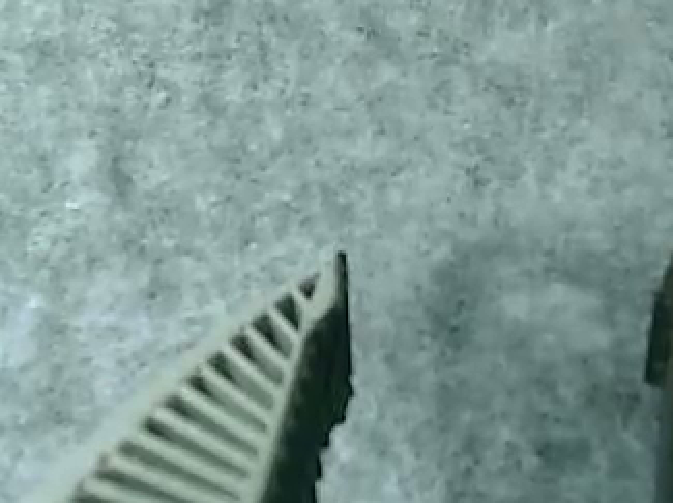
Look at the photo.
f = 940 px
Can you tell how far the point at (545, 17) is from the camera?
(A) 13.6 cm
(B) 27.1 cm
(A) 13.6 cm
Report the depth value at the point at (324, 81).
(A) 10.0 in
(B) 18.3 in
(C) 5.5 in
(C) 5.5 in
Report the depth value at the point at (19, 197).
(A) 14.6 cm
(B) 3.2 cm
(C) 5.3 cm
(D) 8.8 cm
(A) 14.6 cm
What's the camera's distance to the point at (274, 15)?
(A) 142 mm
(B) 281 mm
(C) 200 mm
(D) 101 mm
(A) 142 mm
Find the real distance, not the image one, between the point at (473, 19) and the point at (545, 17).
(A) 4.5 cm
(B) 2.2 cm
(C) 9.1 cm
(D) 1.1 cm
(D) 1.1 cm
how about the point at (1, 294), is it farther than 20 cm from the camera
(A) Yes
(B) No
(B) No
